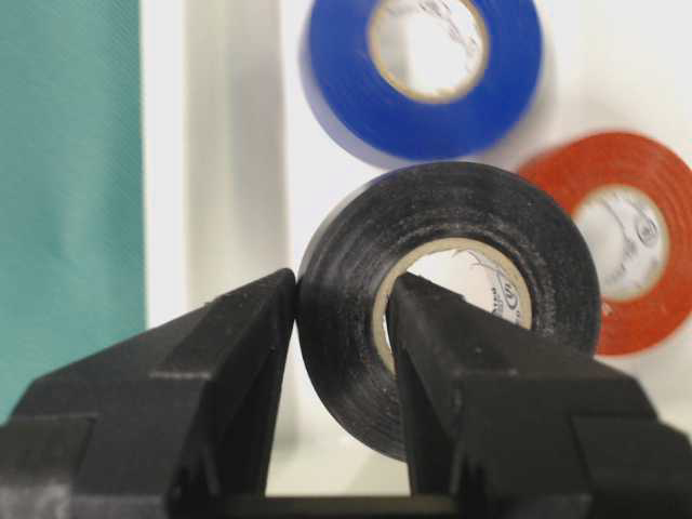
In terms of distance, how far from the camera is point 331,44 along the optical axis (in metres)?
0.20

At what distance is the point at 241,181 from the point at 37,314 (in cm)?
7.1

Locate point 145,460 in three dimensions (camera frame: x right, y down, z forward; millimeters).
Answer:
(-22, 21, 79)

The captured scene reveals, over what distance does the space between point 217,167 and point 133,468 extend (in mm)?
144

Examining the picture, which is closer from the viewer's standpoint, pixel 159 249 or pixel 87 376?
pixel 87 376

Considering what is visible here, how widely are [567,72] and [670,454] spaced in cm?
19.4

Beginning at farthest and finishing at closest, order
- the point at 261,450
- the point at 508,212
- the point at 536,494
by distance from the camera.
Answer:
the point at 508,212, the point at 261,450, the point at 536,494

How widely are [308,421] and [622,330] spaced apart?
103 millimetres

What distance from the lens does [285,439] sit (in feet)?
0.71

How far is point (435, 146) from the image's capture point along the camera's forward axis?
0.21m

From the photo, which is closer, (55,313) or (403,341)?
(403,341)

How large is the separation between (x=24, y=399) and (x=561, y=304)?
0.11m

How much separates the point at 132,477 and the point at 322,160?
155 mm

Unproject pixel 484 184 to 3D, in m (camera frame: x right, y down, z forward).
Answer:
(0.031, -0.018, 0.151)

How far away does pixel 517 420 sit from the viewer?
80 mm

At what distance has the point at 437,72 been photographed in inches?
8.98

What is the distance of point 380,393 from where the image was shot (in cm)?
15.0

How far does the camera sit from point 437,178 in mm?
149

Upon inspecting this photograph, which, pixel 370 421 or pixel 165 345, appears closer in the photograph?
pixel 165 345

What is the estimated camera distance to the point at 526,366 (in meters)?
0.09

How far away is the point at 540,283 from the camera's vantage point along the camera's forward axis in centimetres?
15.4

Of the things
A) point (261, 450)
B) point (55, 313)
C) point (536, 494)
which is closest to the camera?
point (536, 494)

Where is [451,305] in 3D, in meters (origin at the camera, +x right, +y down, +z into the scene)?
(0.019, 0.006, 0.124)
